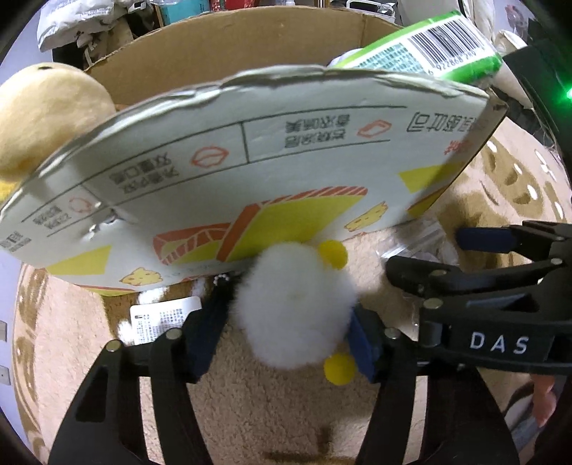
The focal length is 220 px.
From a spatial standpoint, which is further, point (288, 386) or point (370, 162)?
point (288, 386)

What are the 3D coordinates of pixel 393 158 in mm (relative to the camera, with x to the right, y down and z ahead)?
(38, -26, 65)

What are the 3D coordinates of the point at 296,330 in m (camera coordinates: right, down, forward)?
(0.005, 0.035, 0.075)

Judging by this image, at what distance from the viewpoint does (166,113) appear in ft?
0.103

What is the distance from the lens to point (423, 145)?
6.2cm

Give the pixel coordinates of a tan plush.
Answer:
(43, 107)

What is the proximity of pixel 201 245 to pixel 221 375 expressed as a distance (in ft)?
0.253

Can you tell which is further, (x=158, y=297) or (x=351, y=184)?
(x=158, y=297)

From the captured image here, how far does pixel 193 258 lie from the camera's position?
0.310ft

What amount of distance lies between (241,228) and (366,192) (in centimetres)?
5.1

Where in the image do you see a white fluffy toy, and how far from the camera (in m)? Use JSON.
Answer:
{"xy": [296, 315], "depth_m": 0.076}

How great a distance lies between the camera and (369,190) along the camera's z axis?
0.269 feet

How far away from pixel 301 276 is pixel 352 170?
0.043m

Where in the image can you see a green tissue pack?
[429,43]

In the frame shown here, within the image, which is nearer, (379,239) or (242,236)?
(242,236)

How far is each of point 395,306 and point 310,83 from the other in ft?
0.411

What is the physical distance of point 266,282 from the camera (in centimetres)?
8.0

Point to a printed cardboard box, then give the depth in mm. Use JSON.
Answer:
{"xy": [250, 161], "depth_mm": 51}

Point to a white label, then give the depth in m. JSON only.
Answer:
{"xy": [161, 318], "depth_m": 0.115}

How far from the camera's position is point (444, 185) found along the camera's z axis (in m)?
0.101

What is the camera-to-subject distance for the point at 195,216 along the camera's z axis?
0.214 feet

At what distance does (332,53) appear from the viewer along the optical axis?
137 mm
